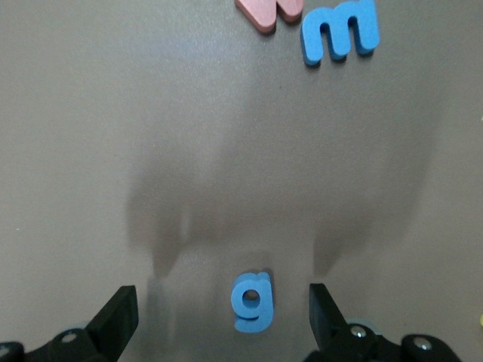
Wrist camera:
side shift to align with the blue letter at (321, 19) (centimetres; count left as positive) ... -4.9
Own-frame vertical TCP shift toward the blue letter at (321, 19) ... up
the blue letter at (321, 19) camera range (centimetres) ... 14.2
